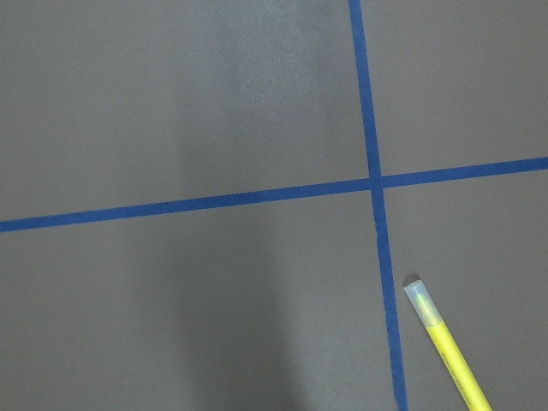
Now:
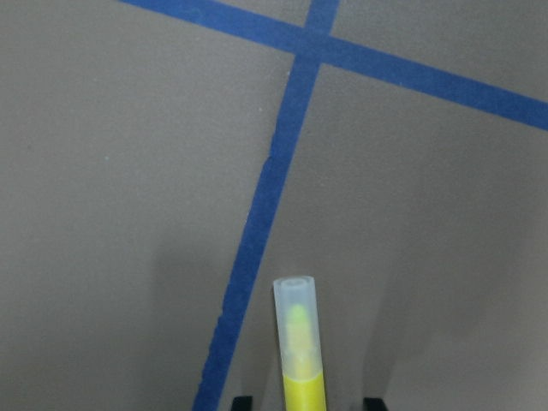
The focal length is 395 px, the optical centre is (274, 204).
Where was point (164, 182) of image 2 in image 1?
[338, 265]
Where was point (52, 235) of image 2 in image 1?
[299, 307]
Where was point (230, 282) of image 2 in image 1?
[384, 296]
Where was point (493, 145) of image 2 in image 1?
[471, 191]
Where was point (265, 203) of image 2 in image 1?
[384, 256]
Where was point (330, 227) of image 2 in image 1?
[416, 255]
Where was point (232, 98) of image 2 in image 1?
[352, 218]
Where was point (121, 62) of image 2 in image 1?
[300, 222]
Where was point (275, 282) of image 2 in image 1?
[404, 288]
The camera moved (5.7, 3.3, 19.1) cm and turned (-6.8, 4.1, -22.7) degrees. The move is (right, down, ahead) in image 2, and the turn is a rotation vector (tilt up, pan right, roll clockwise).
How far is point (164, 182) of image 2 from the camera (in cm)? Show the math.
Same point in image 1: (338, 265)
Lens distortion: small
Without the rotation = (338, 265) rotated by (6.8, -4.1, 22.7) degrees = (291, 233)
Shift in x = 291 - 164 = 127 px
Pixels from centre = 291 - 274 = 17 px
Depth = (focal length × move right - pixels from centre × move ahead) / shift = (395 × 5.7 - 17 × 19.1) / 127 = (2251.5 - 324.7) / 127 = 1926.8 / 127 = 15.2 cm
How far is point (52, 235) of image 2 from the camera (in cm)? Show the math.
Same point in image 1: (299, 307)
Lens distortion: small
Without the rotation = (299, 307) rotated by (6.8, -4.1, 22.7) degrees = (239, 256)
Shift in x = 239 - 52 = 187 px
Pixels from centre = 239 - 274 = -35 px
Depth = (focal length × move right - pixels from centre × move ahead) / shift = (395 × 5.7 - (-35) × 19.1) / 187 = (2251.5 - (-668.5)) / 187 = 2920 / 187 = 15.6 cm
